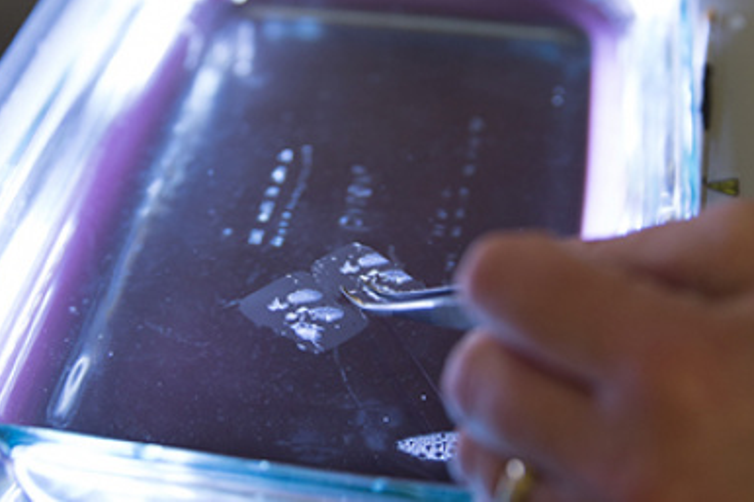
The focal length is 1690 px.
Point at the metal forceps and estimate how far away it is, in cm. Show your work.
Pixel: (413, 303)
Opposite edges: (340, 290), (471, 317)
Size in pixels = √((471 - 340)² + (317 - 290)²) = 134 px
True size ≈ 3.2 cm
Distance = focal length · true size / size in pixels = 1690 · 3.2 / 134 = 40.4 cm
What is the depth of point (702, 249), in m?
0.348
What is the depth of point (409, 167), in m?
0.494
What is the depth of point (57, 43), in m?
0.540
